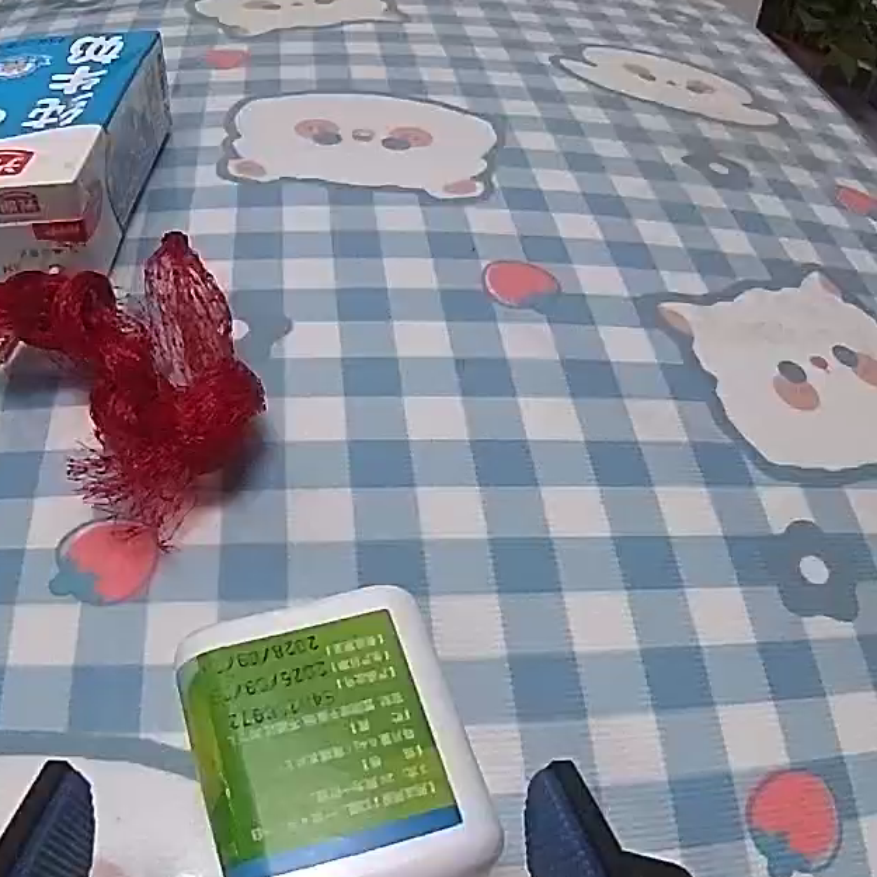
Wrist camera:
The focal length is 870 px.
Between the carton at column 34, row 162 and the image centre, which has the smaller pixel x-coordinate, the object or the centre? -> The object.
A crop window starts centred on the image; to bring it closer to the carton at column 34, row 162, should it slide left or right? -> Left.
